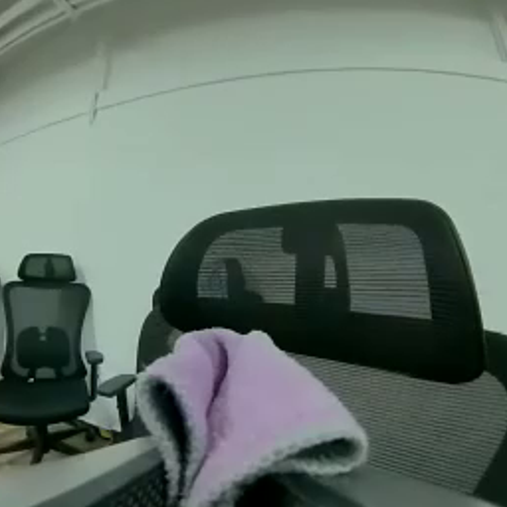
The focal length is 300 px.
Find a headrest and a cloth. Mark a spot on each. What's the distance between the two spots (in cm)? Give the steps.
Headrest: at (359, 282), depth ~ 28.8 cm
Cloth: at (236, 412), depth ~ 8.5 cm
Gap across the image ~ 14.9 cm
Depth gap = 28.8 - 8.5 = 20.3 cm
Distance = sqrt(gap across the image**2 + depth gap**2) = sqrt(14.9**2 + 20.3**2) = 25.2 cm
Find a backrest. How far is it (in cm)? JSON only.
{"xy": [46, 313], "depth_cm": 163.4}
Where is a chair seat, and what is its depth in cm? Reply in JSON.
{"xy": [16, 403], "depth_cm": 120.0}
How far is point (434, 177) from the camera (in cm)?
113.2
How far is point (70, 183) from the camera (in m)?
1.803
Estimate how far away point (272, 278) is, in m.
0.353
